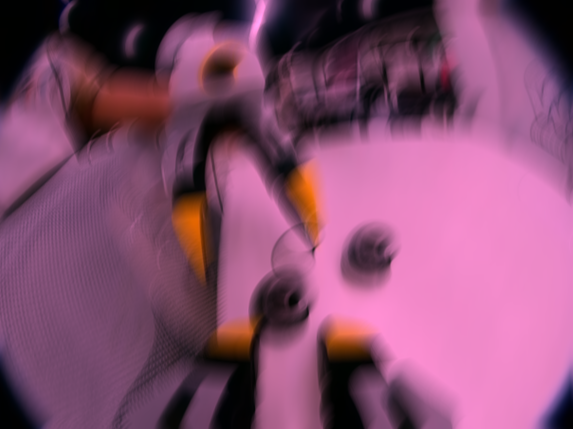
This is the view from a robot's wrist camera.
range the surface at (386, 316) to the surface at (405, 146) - 440 mm
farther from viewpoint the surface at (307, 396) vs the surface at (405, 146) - The surface at (405, 146)
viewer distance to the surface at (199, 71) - 107 mm
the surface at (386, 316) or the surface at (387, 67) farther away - The surface at (387, 67)
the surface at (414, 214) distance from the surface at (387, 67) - 3851 mm
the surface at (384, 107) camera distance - 1621 mm
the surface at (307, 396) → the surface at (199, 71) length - 226 mm
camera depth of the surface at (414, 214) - 201 mm
